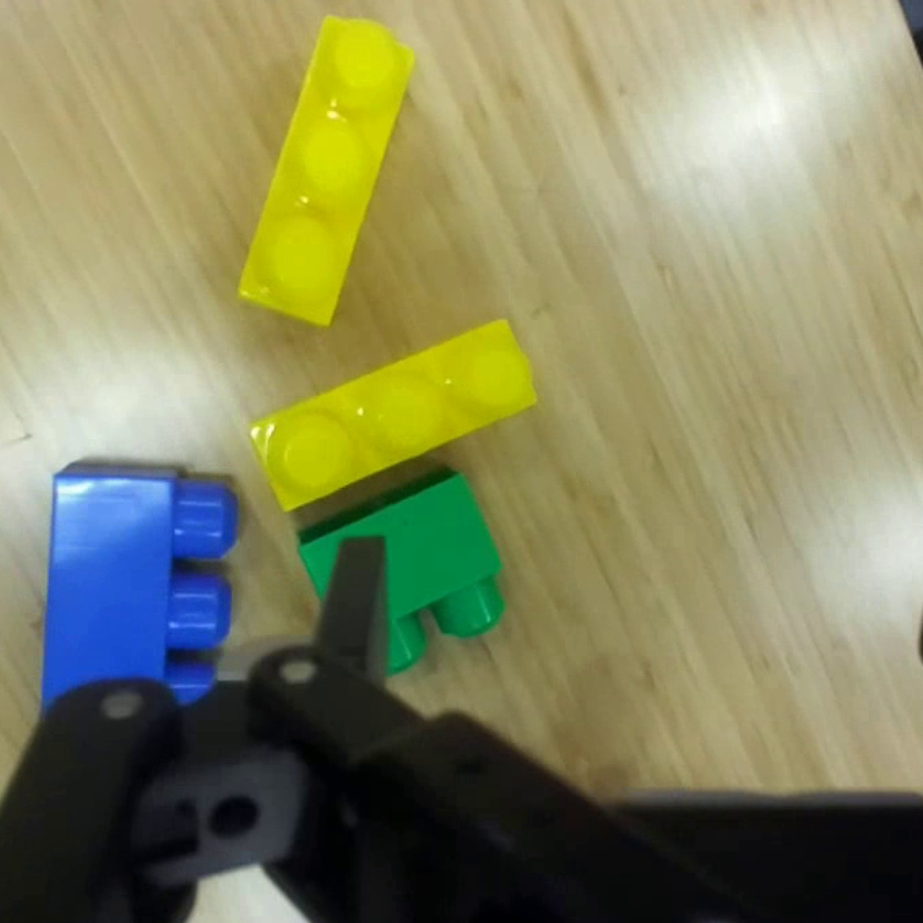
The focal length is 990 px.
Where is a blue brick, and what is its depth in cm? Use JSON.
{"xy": [137, 610], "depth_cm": 32.6}
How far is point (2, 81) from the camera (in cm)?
32.8
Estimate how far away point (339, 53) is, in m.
0.297
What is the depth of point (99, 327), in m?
0.342
